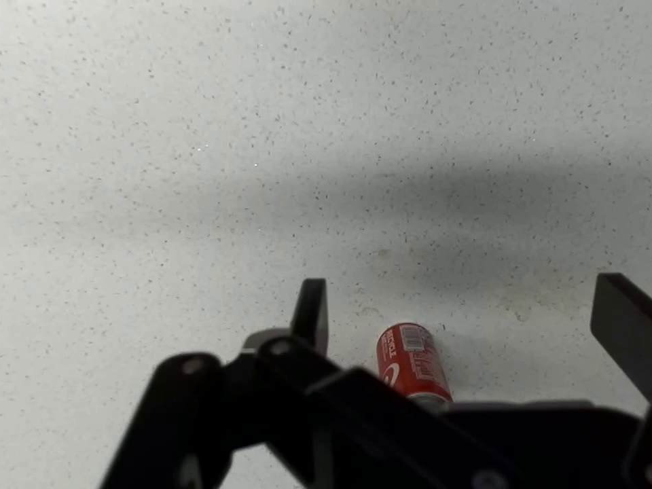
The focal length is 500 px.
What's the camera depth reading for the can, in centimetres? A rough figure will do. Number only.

41

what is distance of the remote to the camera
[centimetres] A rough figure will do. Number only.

not in frame

